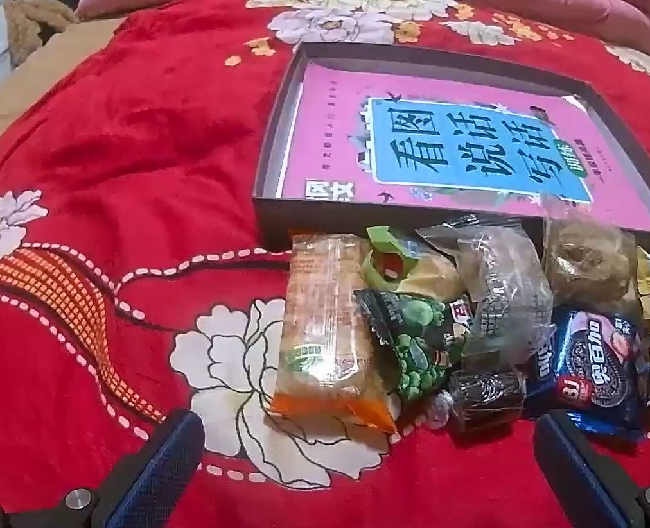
**Could you check if the dark shallow tray at <278, 129> is closer to the camera than 50 cm? Write 1 for yes and 0 for no.**
1

**Let me know the depth of the pink book at <330, 115>. Use centimeters. A rough figure will do.**
around 30 cm

**What is the direct line distance between the orange packet at <330, 333> and the dark shallow tray at <278, 129> (centimeters)? A rough figure will do.**
around 16 cm

**The red blanket at <79, 167> closer than the spot at <117, 505>? Write 1 for yes and 0 for no.**
0

